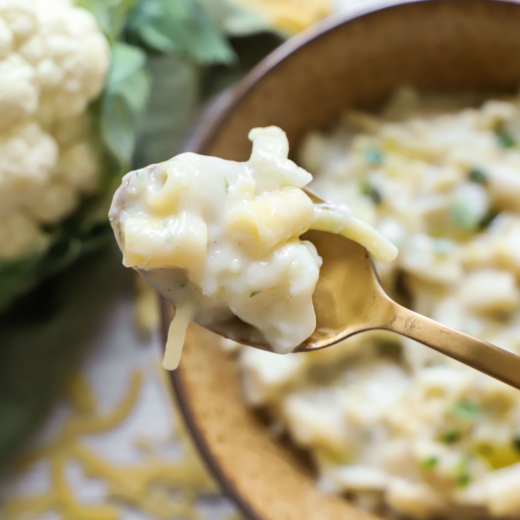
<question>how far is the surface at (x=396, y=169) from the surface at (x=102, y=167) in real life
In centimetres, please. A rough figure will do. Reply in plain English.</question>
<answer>Around 9 centimetres.</answer>
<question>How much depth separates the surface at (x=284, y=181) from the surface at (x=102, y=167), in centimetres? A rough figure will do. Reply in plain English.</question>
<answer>8 centimetres farther.</answer>
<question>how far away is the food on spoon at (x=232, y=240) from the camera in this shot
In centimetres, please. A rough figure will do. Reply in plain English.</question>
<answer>It's roughly 21 centimetres from the lens.</answer>
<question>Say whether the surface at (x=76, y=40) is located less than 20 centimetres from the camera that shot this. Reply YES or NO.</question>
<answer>NO</answer>
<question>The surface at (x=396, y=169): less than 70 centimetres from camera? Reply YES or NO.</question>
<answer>YES</answer>
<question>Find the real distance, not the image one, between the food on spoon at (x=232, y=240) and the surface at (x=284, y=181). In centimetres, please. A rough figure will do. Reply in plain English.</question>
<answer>About 2 centimetres, straight-line.</answer>
